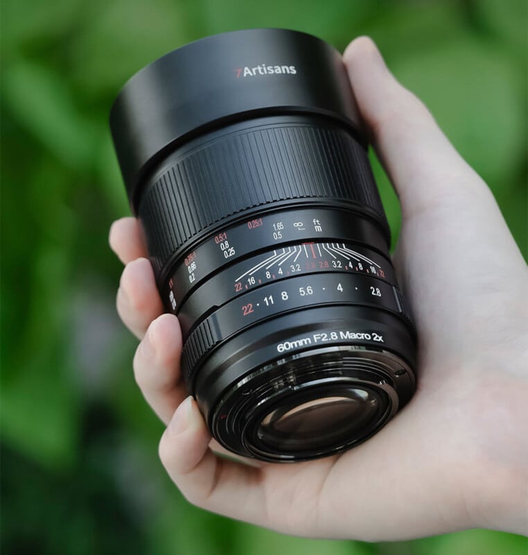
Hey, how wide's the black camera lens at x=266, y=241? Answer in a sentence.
A gripper closing on the black camera lens at x=266, y=241 needs an opening of about 6.1 cm.

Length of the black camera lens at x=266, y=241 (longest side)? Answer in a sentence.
The estimate for the length of the black camera lens at x=266, y=241 is 11.2 cm.

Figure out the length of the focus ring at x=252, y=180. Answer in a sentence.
At full length, the focus ring at x=252, y=180 measures close to 6.2 cm.

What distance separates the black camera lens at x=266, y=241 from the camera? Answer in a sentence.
From the look of it, the black camera lens at x=266, y=241 is 27.8 cm from the camera.

